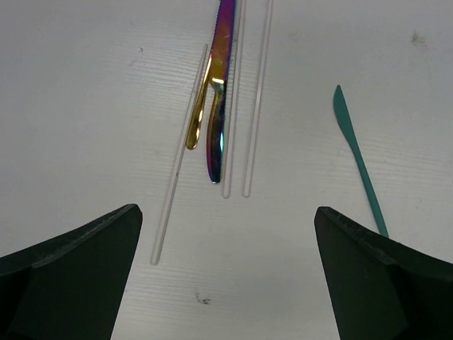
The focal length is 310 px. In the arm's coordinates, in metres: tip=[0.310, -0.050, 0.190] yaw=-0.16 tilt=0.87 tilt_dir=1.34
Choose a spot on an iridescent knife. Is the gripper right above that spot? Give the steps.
Iridescent knife: at (216, 72)
Where the gripper would land: (221, 191)
Error right in the image ~ -0.005 m
Error up in the image ~ 0.120 m
Image right, in the arm's axes = (cos(yaw), sin(yaw)) = (cos(-0.16), sin(-0.16)) = (0.987, -0.159)
Image up, in the arm's axes = (-sin(yaw), cos(yaw)) = (0.159, 0.987)
Move = error right * image right + error up * image up = -0.005 * (0.987, -0.159) + 0.120 * (0.159, 0.987) = (0.014, 0.119) m
Target = tip + move = (0.310, -0.050) + (0.014, 0.119) = (0.324, 0.069) m
Distance to move = sqrt(0.014**2 + 0.119**2) = 0.120 m
Lined up (within 0.02 m)? 0.120 >= 0.02, so no
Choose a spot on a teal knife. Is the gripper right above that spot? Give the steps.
Teal knife: at (339, 101)
Where the gripper would land: (221, 191)
Error right in the image ~ 0.122 m
Error up in the image ~ 0.093 m
Image right, in the arm's axes = (cos(yaw), sin(yaw)) = (cos(-0.16), sin(-0.16)) = (0.987, -0.159)
Image up, in the arm's axes = (-sin(yaw), cos(yaw)) = (0.159, 0.987)
Move = error right * image right + error up * image up = 0.122 * (0.987, -0.159) + 0.093 * (0.159, 0.987) = (0.135, 0.072) m
Target = tip + move = (0.310, -0.050) + (0.135, 0.072) = (0.445, 0.022) m
Distance to move = sqrt(0.135**2 + 0.072**2) = 0.153 m
Lined up (within 0.02 m)? 0.153 >= 0.02, so no
